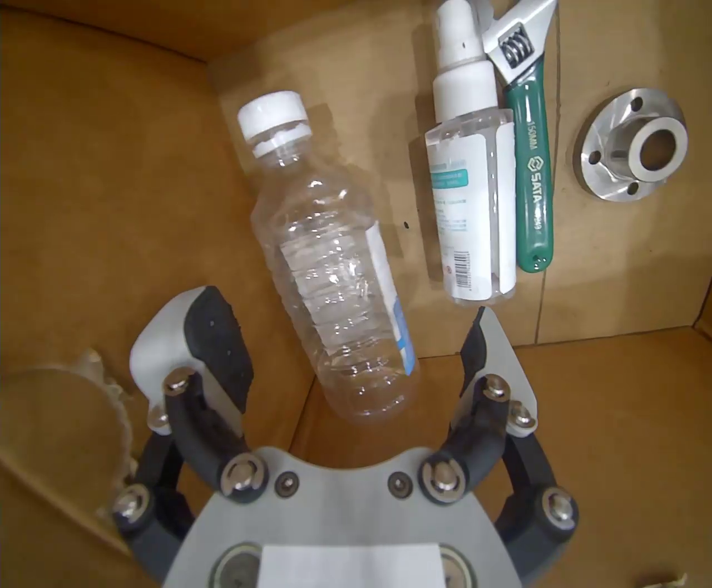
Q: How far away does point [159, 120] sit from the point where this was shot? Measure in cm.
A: 11
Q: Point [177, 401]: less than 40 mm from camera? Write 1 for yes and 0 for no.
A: 0
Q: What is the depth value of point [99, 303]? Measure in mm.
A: 85
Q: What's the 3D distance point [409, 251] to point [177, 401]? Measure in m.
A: 0.15
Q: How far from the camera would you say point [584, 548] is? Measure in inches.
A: 4
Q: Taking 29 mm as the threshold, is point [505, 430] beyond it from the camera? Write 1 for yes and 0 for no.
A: 1
